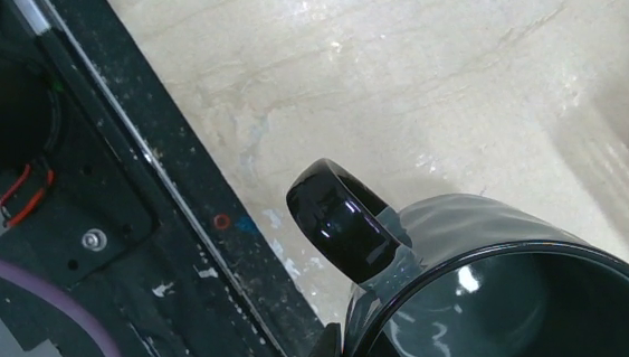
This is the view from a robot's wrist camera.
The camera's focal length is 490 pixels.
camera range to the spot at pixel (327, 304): 11.4 inches.
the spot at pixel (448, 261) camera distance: 4.2 inches.
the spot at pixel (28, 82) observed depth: 11.0 inches.
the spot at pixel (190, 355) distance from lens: 11.8 inches.
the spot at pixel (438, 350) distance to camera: 6.5 inches.
